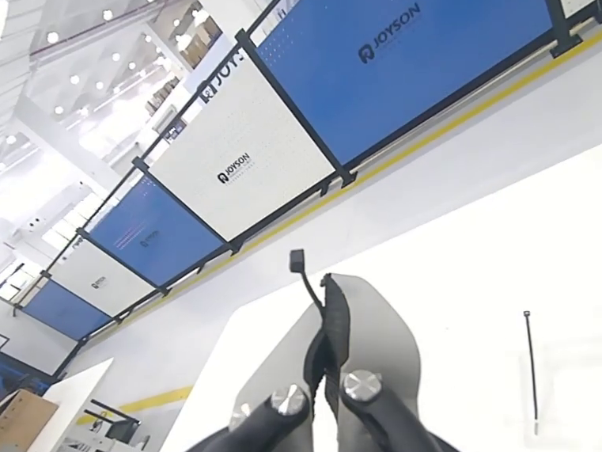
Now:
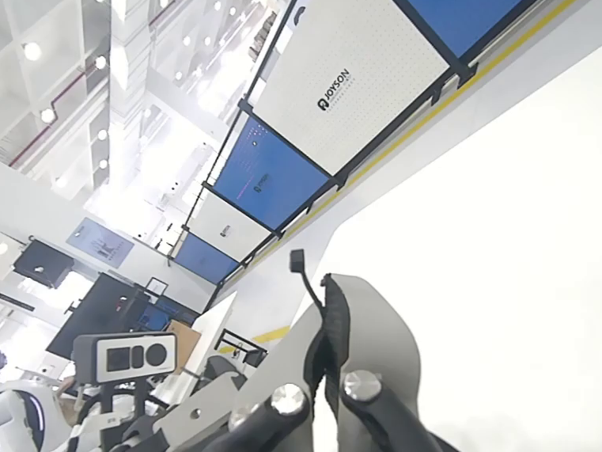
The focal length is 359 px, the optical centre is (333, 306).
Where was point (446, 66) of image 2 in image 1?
[332, 169]
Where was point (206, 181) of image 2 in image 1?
[82, 228]
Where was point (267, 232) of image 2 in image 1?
[151, 288]
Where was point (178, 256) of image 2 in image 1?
[29, 305]
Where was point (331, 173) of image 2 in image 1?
[225, 239]
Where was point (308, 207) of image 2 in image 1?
[199, 268]
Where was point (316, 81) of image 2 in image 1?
[218, 156]
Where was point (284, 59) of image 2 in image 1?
[189, 129]
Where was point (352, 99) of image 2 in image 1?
[251, 179]
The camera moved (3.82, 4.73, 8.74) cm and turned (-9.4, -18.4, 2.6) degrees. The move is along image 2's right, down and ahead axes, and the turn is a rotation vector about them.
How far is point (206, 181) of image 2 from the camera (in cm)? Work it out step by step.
Match in image 1: (82, 228)
Lens distortion: too large to triangulate
Estimated depth ~ 366.6 cm
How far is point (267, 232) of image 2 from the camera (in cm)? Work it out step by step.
Match in image 1: (151, 288)
Lens distortion: small
Corrected for the turn = (151, 288) rotated by (9.4, 18.4, -2.6) degrees = (276, 238)
Shift in x = 276 - 267 = 9 px, too small to triangulate
Estimated depth ~ 405.6 cm
